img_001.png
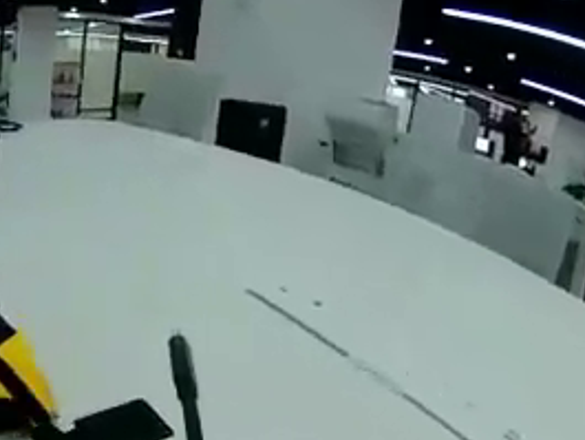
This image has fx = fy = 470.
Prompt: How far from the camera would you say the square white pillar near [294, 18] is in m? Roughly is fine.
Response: roughly 2.7 m

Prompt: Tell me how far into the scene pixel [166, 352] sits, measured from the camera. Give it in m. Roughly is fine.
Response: roughly 0.3 m

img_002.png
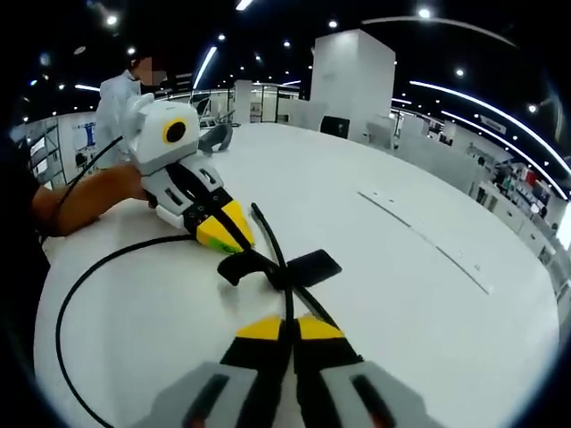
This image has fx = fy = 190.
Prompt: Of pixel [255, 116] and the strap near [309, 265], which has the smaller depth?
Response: the strap near [309, 265]

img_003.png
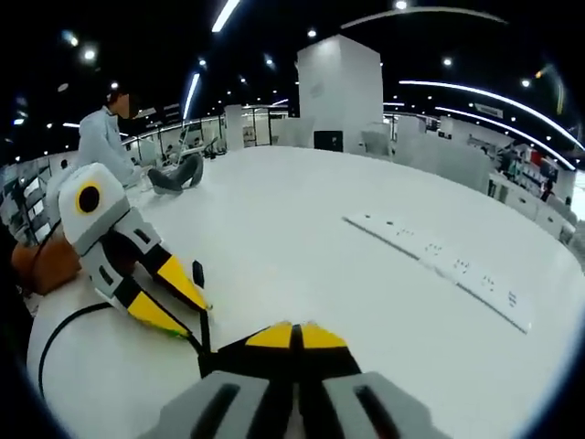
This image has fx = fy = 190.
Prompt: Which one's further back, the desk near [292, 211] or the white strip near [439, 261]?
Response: the desk

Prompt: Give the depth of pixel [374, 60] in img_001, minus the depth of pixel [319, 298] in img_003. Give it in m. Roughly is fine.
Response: 3.1 m

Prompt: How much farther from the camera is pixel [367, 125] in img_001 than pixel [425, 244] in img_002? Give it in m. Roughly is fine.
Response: 2.4 m

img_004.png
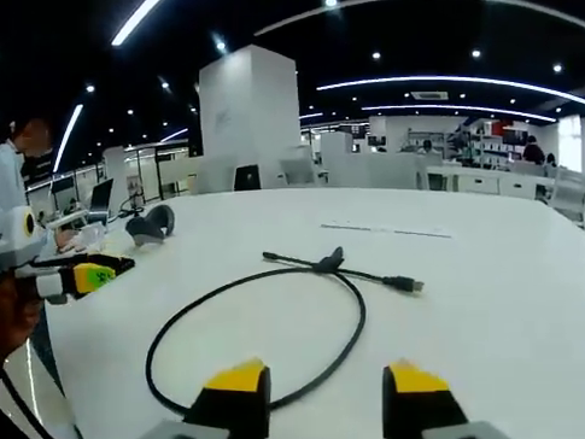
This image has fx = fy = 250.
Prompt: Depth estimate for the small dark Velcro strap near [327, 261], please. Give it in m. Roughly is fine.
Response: roughly 0.4 m

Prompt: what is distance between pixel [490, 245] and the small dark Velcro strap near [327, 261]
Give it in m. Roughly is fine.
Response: roughly 0.3 m

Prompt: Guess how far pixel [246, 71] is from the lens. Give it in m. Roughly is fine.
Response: roughly 2.8 m

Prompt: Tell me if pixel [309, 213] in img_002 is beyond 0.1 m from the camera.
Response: yes

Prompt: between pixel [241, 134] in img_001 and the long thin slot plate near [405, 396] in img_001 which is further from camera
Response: pixel [241, 134] in img_001

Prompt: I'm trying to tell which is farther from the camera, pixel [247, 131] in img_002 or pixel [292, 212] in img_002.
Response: pixel [247, 131] in img_002

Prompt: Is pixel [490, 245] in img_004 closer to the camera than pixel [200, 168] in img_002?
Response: no

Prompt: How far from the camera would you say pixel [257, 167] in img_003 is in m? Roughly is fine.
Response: roughly 0.7 m

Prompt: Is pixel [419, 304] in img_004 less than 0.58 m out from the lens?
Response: yes

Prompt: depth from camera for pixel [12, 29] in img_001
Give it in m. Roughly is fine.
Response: roughly 5.1 m

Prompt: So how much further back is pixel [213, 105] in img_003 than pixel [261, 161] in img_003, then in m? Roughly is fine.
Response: roughly 4.0 m

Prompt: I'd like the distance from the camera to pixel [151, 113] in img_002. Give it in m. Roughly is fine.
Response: roughly 0.1 m

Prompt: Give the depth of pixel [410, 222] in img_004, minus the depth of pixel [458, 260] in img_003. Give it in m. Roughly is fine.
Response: 0.4 m

